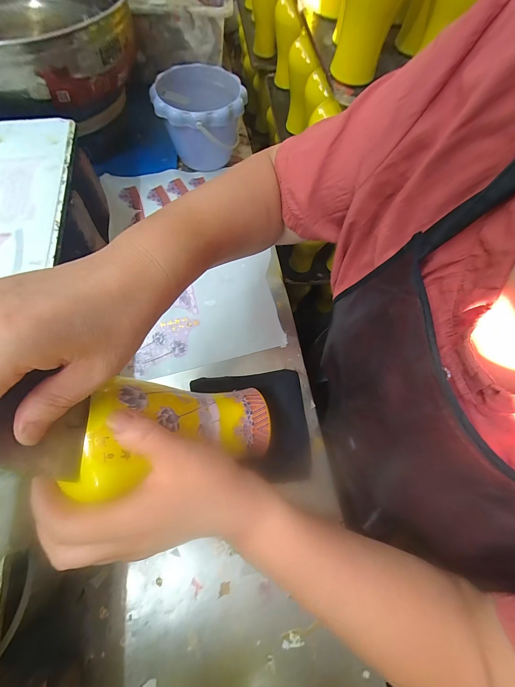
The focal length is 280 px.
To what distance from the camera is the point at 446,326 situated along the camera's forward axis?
0.215m

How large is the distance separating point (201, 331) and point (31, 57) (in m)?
0.411

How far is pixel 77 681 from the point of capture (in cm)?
26.2

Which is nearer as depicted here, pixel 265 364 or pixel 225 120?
pixel 265 364

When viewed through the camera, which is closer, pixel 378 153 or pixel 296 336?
pixel 378 153

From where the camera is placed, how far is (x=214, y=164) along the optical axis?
57.7cm

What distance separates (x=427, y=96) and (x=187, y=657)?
0.512 meters

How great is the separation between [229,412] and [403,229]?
0.695ft

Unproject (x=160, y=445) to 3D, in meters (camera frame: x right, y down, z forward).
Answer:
(-0.065, 0.068, 0.188)

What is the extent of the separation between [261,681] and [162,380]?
332mm

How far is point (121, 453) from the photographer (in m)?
0.192

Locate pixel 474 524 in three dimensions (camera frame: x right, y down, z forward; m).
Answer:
(0.152, 0.126, 0.198)

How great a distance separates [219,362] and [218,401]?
0.150 m

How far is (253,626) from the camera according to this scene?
0.295 meters

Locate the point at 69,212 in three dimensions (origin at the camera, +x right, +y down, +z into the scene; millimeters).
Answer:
(-232, -162, 350)

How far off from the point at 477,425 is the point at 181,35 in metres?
0.910

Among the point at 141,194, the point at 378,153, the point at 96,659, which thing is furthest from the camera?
the point at 141,194

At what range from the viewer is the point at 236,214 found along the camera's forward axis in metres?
0.243

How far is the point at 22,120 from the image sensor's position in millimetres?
390

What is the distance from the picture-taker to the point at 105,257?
0.179 meters

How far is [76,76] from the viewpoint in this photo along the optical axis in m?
0.420

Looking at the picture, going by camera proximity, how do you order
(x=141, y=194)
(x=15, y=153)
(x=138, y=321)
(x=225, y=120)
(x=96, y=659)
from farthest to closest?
(x=141, y=194) → (x=225, y=120) → (x=15, y=153) → (x=96, y=659) → (x=138, y=321)

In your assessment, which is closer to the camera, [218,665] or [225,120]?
[218,665]
